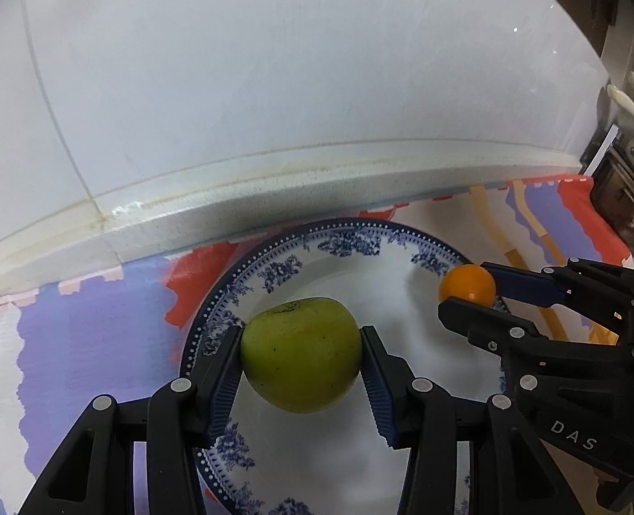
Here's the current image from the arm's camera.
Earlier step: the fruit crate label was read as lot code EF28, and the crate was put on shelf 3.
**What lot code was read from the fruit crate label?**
Lot code EF28

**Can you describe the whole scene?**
A black gripper holds a green fruit over a white plate with a blue floral rim, while a second black gripper on the right holds a small orange item. The plate sits on a colourful cloth or mat with purple, red and white areas. Behind it is a shiny white tiled wall.

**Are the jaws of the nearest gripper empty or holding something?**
Holding something

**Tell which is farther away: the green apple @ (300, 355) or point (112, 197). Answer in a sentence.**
Point (112, 197) is further away.

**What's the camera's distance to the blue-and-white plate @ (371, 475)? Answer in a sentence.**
I'd estimate 11.3 centimeters.

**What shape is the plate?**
The plate is round.

